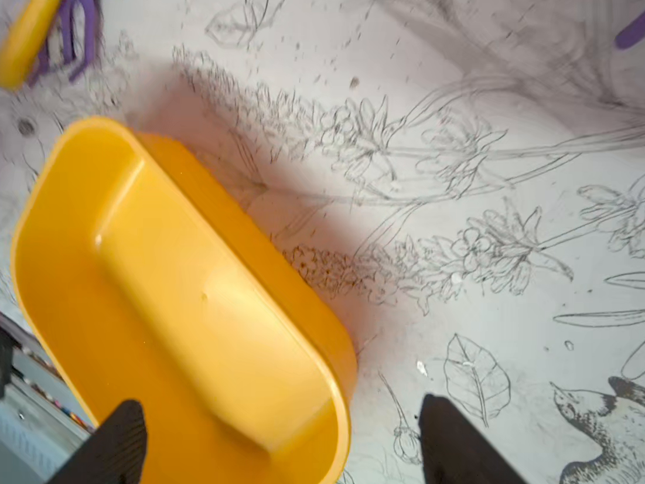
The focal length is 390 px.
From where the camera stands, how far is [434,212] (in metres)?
0.23

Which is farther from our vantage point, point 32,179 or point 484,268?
point 32,179

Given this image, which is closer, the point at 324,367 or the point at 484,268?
the point at 324,367

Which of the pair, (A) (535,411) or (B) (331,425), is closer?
(A) (535,411)

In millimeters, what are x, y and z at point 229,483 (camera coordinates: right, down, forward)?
(-65, 150, 280)

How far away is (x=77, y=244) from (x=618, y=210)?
13.88 inches

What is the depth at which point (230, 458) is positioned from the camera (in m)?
0.29

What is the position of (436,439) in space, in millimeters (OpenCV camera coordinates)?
(24, 40, 95)

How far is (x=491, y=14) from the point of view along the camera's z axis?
0.20m

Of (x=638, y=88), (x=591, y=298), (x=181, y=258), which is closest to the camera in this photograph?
(x=638, y=88)

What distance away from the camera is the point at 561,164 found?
208 millimetres

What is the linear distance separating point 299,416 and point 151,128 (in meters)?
0.22

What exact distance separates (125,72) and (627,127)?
31.7cm

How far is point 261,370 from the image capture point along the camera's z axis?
0.29 meters

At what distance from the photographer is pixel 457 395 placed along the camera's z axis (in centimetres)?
24.9

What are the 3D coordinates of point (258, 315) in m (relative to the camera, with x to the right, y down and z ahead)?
(-0.046, 0.047, 0.280)

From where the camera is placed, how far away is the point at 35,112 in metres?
0.33

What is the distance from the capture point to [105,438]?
0.08 meters

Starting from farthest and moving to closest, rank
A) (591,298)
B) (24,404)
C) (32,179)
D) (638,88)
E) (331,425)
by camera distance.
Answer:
(24,404), (32,179), (331,425), (591,298), (638,88)

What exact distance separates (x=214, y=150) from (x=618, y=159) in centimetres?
22.8

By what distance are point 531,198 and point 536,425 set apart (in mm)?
115

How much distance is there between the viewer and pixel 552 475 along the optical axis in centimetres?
24.1

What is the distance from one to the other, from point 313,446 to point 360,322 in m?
0.08
